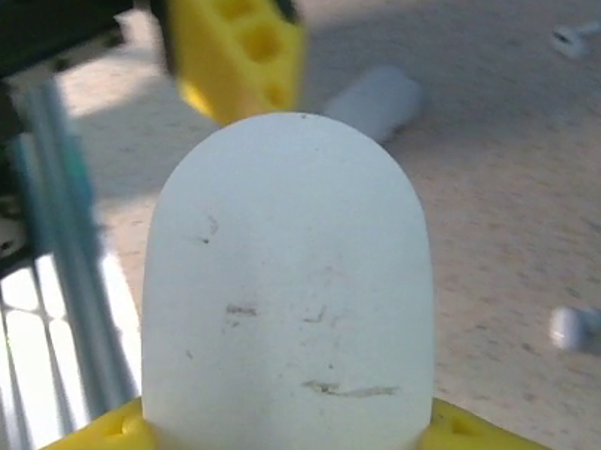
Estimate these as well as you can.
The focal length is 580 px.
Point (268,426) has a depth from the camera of 0.077 m.
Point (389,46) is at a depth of 0.402 m.
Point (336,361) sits 0.076 m from the camera.
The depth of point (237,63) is 0.149 m.
